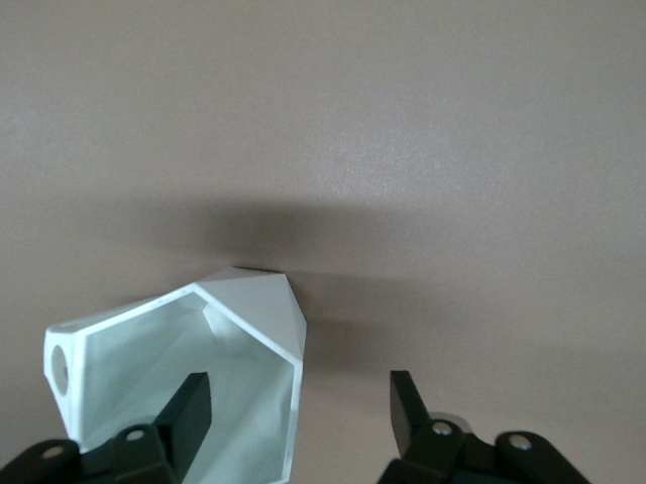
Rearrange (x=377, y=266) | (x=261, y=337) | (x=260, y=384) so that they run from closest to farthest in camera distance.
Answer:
(x=261, y=337)
(x=260, y=384)
(x=377, y=266)

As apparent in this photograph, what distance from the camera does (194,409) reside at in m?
0.136

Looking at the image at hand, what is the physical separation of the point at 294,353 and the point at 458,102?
6.01 inches

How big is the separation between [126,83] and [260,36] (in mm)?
77

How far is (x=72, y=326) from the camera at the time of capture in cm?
15.1

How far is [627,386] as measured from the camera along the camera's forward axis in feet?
0.705

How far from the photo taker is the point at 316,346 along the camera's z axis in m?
0.222

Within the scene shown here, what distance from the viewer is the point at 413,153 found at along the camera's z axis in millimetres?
206

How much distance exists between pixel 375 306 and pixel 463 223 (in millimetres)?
65

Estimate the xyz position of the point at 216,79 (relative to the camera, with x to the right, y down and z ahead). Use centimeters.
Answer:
(-5.8, -8.7, 20.6)

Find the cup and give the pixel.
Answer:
[182,374]

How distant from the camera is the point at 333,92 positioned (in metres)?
0.205

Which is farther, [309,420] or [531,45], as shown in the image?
[309,420]

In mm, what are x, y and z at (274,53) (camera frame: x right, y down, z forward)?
(-27, -99, 204)

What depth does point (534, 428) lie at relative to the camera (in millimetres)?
221

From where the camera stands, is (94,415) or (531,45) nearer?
(94,415)

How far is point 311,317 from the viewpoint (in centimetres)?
22.0

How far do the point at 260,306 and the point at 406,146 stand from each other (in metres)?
0.114
